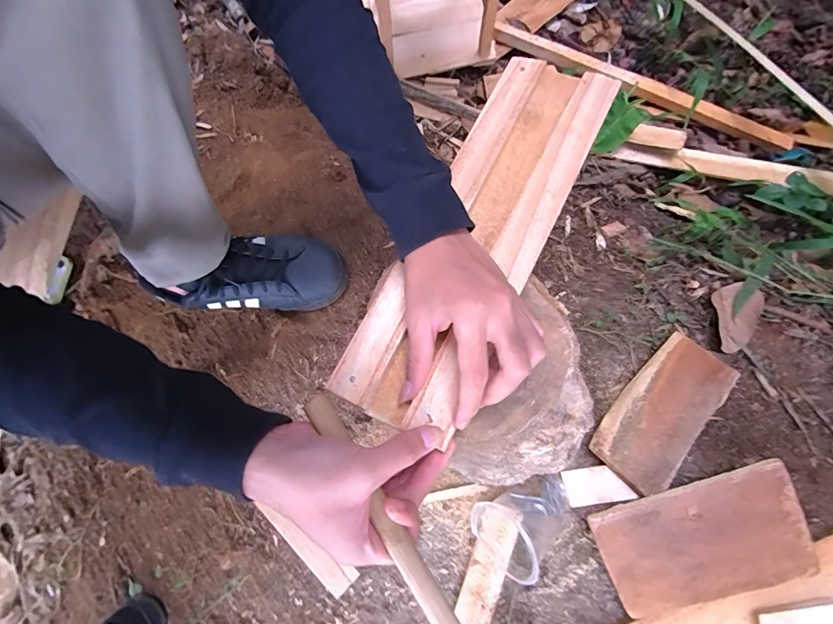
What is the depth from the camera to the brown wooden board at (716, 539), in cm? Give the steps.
Edge pixels: (608, 572), (803, 512)
Physical size across the line of sight ~ 19.9 cm
Size in the image = sqrt((803 - 608)**2 + (572 - 512)**2) = 204 px
Focal length ~ 380 px
Distance = focal length * physical size / size in the image = 380 * 19.9 / 204 = 37.1 cm
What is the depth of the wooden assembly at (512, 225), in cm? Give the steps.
Edge pixels: (584, 73), (378, 421)
Physical size across the line of sight ~ 36.9 cm
Size in the image = sqrt((584 - 378)**2 + (421 - 73)**2) = 404 px
Distance = focal length * physical size / size in the image = 380 * 36.9 / 404 = 34.7 cm
